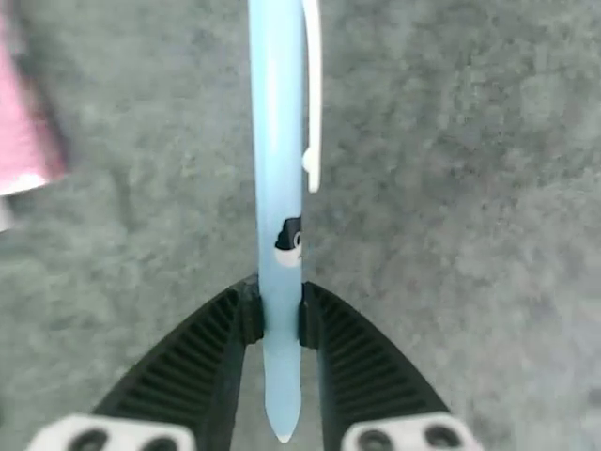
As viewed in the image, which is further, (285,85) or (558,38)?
(558,38)

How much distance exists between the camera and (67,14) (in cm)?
13.0

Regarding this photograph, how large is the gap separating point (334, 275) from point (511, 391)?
9.4 centimetres

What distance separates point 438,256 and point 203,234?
88mm

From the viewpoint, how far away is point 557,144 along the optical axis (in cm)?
15.6

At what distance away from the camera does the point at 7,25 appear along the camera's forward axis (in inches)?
4.60

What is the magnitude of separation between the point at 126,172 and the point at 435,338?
13.1cm

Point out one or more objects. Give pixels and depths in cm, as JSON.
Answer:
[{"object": "blue pen", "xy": [279, 140], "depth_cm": 10.5}]

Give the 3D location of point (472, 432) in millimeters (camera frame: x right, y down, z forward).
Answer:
(70, 89, 183)

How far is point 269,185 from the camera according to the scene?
0.110 meters

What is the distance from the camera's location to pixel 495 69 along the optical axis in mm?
147

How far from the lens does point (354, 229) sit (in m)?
0.155

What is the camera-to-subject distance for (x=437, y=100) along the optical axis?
0.484 feet

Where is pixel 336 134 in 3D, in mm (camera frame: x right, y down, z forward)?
(9, -32, 146)

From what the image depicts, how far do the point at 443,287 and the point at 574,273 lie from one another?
0.178 ft

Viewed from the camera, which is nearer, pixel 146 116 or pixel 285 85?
pixel 285 85

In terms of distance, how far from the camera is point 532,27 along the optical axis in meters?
0.145
